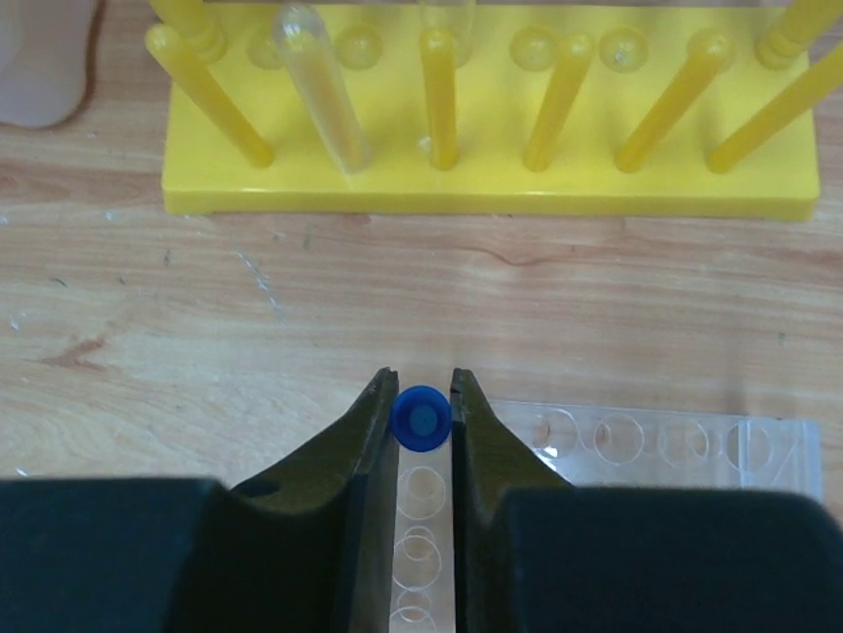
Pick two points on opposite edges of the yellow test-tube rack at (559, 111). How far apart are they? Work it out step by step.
Physical span ≈ 20.4 cm
Edges: (170, 110), (812, 110)
Apparent span = 812 − 170 = 642 px
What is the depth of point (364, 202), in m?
0.201
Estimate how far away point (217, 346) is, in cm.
20.2
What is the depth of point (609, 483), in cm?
19.3
